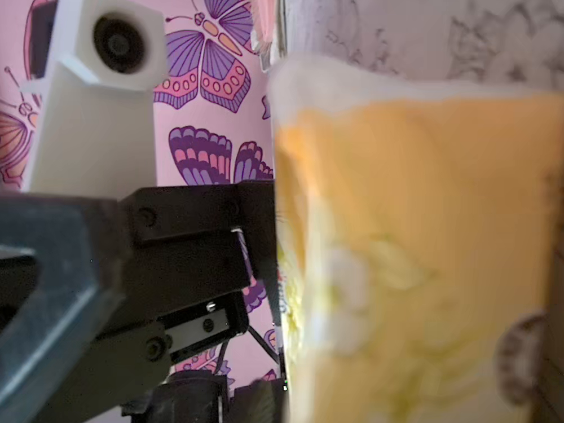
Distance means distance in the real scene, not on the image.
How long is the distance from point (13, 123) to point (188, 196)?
0.56 meters

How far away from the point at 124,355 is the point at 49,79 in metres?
0.09

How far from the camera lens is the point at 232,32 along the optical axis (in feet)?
1.95

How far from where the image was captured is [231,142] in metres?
0.65

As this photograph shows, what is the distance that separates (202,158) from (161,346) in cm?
53.1

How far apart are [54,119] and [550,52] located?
5.86 inches

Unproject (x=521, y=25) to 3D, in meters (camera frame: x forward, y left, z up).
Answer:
(0.062, -0.045, 0.033)

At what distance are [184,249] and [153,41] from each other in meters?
0.08

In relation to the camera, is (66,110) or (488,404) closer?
(488,404)

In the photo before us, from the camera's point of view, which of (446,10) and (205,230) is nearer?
(446,10)

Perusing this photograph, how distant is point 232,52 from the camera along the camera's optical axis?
1.978 ft

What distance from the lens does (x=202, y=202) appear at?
0.16m

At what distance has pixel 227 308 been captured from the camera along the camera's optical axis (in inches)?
6.69

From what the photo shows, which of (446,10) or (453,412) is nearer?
(453,412)

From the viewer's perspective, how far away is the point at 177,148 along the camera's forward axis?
0.64 meters

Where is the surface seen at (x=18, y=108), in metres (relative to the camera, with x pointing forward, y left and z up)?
(0.602, 0.352, 0.136)

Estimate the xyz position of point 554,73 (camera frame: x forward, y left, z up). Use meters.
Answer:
(0.056, -0.046, 0.022)

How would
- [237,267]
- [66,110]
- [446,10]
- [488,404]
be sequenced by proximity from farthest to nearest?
[237,267], [66,110], [446,10], [488,404]

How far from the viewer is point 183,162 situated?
2.126 ft

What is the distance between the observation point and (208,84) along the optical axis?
2.015ft

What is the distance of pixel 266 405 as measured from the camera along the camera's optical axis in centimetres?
9.6

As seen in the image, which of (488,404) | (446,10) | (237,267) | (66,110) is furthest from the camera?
(237,267)

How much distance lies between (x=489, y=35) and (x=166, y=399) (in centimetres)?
39.0
